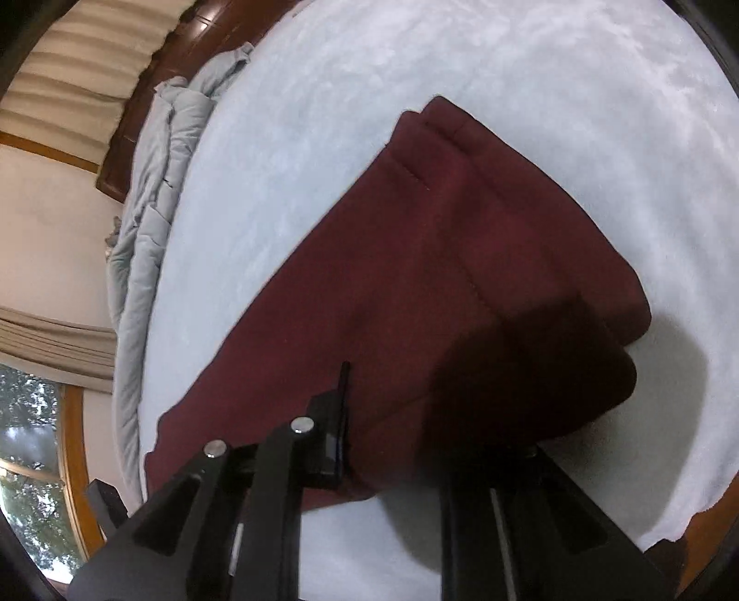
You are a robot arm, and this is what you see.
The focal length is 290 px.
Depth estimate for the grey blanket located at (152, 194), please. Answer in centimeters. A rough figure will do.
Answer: About 78 centimeters from the camera.
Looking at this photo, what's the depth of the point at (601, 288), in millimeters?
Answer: Estimated at 66 millimeters.
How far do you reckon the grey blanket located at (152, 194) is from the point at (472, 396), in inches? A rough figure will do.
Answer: ~47 inches
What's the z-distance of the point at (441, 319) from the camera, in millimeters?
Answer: I'd say 104 millimeters.
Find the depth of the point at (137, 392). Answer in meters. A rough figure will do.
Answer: About 0.70 meters.
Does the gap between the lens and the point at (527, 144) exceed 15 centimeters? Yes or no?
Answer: no
